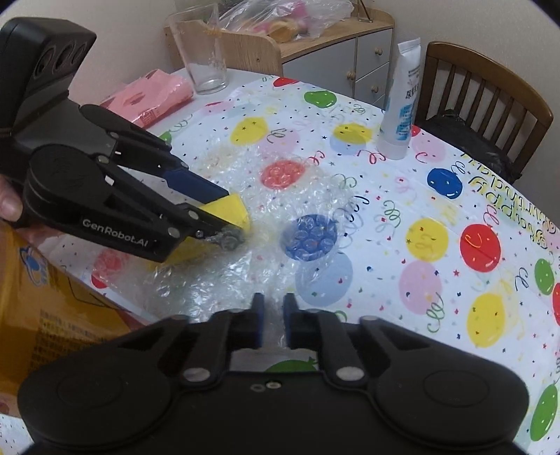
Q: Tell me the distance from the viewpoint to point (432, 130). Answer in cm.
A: Along the camera's viewing axis, point (432, 130) is 64.9 centimeters out.
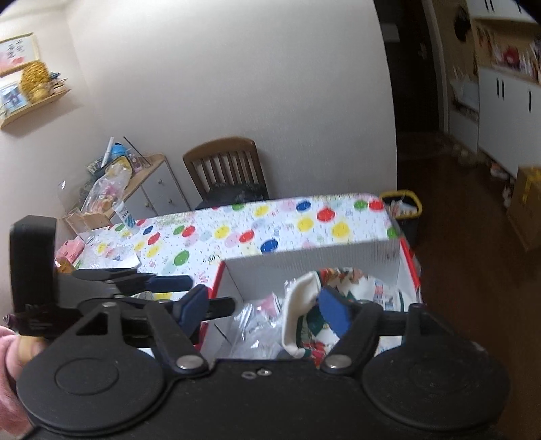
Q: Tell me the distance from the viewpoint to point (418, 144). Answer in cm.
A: Along the camera's viewing axis, point (418, 144) is 222.6 centimeters out.
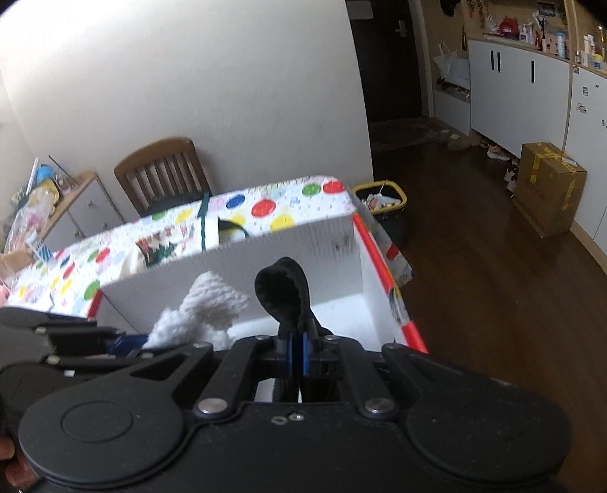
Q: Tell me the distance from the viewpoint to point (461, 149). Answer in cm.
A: Along the camera's viewing axis, point (461, 149) is 196.1 centimeters out.
